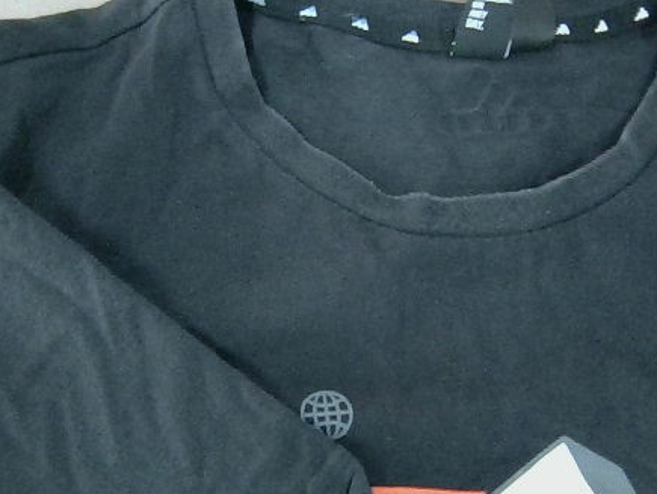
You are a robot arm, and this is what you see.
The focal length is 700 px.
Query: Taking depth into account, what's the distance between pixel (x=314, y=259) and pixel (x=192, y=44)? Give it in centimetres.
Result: ~10.2 cm
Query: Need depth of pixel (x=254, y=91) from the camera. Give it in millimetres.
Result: 280 mm, roughly.
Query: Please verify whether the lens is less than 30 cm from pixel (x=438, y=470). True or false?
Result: true
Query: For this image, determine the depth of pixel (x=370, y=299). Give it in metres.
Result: The depth is 0.251 m.
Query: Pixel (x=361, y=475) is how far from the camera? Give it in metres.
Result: It's about 0.220 m away.
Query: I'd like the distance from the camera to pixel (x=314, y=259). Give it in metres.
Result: Around 0.256 m.
